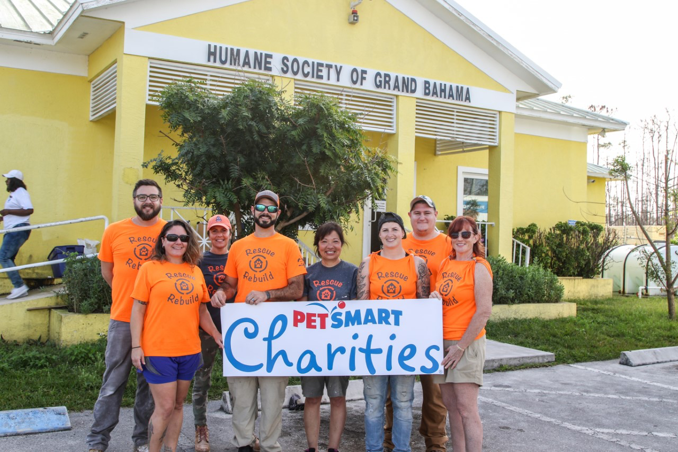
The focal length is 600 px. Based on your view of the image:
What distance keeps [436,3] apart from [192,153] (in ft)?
19.3

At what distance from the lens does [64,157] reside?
9.66 m

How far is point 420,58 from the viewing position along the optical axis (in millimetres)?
10703

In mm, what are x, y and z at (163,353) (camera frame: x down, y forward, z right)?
(827, 3869, -1138)

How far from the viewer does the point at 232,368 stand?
4.29 metres

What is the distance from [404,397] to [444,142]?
31.4 feet

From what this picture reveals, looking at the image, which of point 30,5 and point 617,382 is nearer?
point 617,382

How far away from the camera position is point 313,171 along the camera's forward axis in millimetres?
7047

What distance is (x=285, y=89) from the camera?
9.41m

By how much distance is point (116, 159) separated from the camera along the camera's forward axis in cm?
845

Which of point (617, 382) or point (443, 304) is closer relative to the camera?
point (443, 304)

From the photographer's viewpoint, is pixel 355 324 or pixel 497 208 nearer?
pixel 355 324

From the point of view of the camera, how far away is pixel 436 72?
10867mm

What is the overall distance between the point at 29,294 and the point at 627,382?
7.63 meters

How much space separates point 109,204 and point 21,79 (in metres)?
2.33

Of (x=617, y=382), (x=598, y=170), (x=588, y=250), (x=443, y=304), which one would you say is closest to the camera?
(x=443, y=304)

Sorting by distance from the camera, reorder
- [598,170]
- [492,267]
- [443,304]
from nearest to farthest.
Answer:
1. [443,304]
2. [492,267]
3. [598,170]

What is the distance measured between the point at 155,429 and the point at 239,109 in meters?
3.92

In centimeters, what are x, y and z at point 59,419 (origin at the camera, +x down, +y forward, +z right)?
(161, 495, -232)

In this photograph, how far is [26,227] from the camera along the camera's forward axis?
7574mm

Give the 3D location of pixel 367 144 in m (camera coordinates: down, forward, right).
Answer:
(-1.57, 11.51, 0.55)

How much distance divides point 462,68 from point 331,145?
531 centimetres

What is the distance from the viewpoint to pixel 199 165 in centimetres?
681
